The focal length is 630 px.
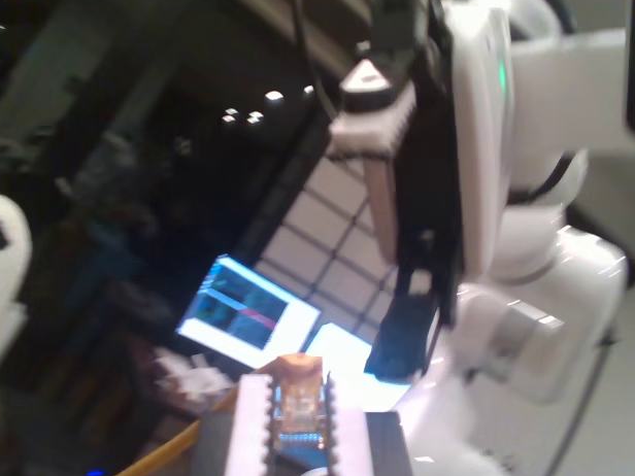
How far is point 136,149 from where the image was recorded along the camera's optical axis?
3045 millimetres

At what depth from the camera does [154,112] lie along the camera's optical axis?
10.194 ft

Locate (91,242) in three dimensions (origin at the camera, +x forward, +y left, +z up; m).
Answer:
(2.876, 1.031, -0.021)

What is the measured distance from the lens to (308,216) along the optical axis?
9.831ft

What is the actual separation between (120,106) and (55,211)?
59.6 cm

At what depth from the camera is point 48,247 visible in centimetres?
280.6

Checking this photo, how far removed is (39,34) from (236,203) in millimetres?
1180

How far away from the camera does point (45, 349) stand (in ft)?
7.870

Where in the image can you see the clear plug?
[295,407]

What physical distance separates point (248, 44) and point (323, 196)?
946mm

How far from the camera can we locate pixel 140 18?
308.5 centimetres

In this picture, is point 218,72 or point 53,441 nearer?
point 53,441

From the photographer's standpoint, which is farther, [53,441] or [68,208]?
[68,208]

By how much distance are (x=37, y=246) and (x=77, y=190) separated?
309 millimetres

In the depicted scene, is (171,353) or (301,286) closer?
(171,353)

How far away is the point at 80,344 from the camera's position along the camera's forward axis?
2424mm

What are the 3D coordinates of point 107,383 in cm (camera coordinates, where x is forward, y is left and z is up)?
(226.6, 75.4, -52.4)

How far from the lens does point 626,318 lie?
349.4 cm
